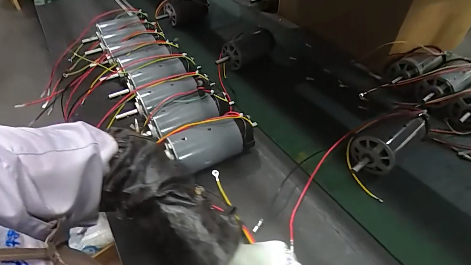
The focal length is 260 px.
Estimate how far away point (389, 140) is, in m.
0.471
